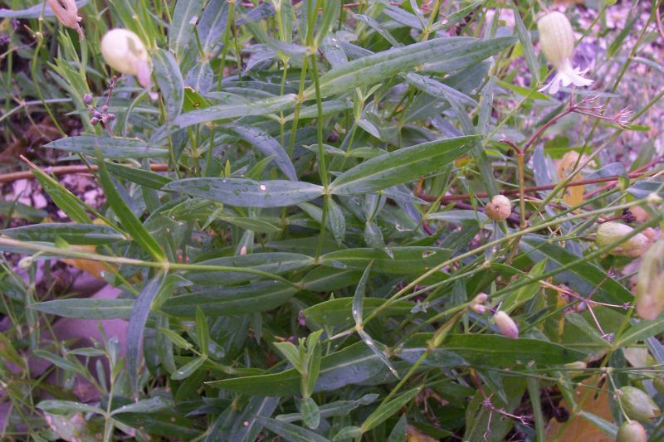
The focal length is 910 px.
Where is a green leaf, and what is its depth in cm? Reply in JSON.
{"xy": [406, 62], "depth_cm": 27.1}
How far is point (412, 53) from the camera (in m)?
0.272
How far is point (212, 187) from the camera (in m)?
0.269
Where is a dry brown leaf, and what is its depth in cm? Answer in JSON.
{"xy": [565, 172], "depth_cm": 38.9}
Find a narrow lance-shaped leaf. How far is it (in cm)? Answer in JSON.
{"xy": [247, 191], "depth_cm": 27.4}
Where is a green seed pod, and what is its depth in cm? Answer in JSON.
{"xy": [618, 233], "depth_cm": 26.7}
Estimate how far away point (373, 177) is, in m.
0.280
